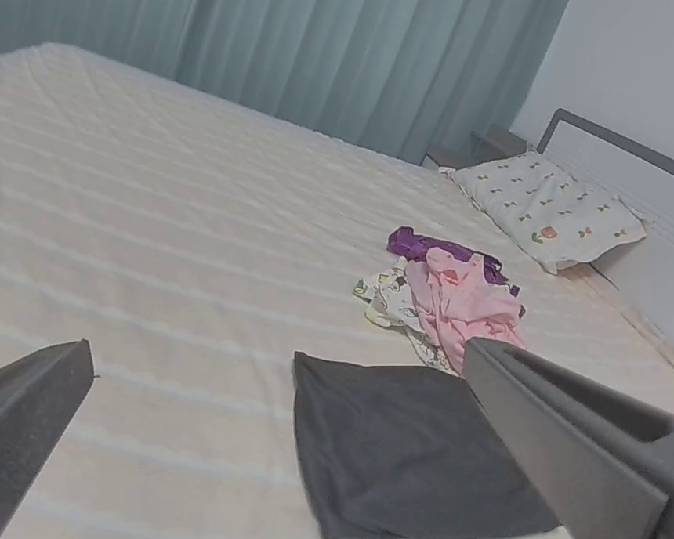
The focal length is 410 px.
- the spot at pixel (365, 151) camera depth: 1.49 metres.
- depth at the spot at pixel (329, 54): 1.57 metres.
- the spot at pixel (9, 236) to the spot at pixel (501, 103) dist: 2.06 metres.
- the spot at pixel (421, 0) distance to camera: 1.49 metres.
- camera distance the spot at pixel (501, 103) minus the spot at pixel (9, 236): 1.43 metres.
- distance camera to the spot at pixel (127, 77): 1.11 metres.
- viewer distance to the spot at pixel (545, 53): 1.71 metres.
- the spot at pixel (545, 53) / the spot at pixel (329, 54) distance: 1.09 metres.
